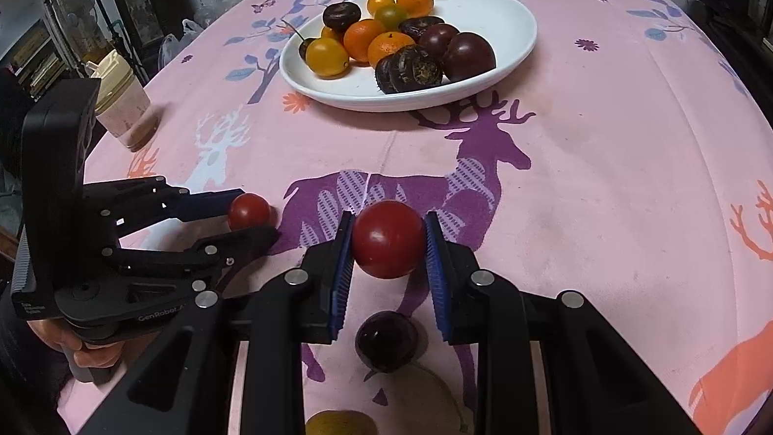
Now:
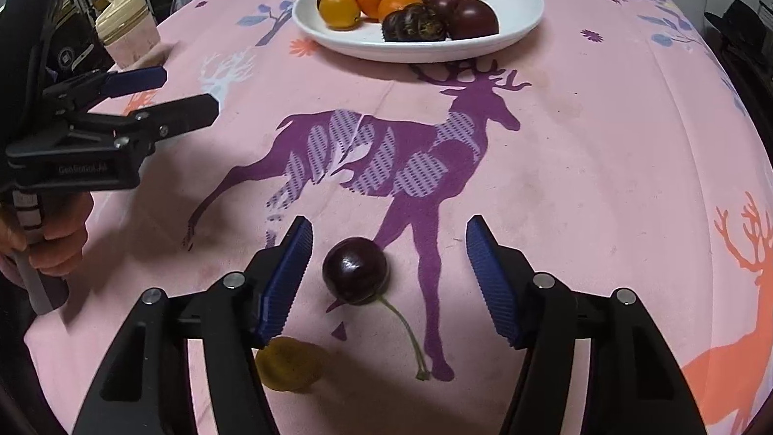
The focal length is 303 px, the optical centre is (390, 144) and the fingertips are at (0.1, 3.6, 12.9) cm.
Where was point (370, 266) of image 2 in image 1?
[400, 335]
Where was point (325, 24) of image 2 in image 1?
[315, 74]
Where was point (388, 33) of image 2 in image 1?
[383, 82]
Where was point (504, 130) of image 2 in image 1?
[515, 170]
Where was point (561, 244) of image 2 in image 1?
[586, 280]
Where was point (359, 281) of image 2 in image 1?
[392, 351]
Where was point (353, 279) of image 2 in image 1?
[386, 351]
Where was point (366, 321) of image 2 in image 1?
[404, 385]
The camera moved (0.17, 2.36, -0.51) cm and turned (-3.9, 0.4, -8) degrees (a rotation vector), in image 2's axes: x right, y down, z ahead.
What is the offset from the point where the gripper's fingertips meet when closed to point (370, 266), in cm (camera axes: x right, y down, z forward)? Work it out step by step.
Same point in image 1: (400, 335)
Lens distortion: too large to triangulate
Depth ≈ 11.8 cm
Right of the camera ≈ -0.8 cm
Down from the camera ≈ 5.1 cm
From the fingertips = (right, down, depth) − fingertips = (-0.8, 5.1, 11.8) − (0.1, 3.6, 12.9) = (-0.9, 1.5, -1.1) cm
Between the fingers? maybe
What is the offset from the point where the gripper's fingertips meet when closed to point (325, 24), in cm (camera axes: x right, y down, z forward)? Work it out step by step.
Same point in image 1: (315, 74)
Lens distortion: too large to triangulate
Depth ≈ 28.3 cm
Right of the camera ≈ -6.5 cm
Down from the camera ≈ -12.1 cm
From the fingertips = (right, down, depth) − fingertips = (-6.5, -12.1, 28.3) − (0.1, 3.6, 12.9) = (-6.6, -15.7, 15.4) cm
Between the fingers? no
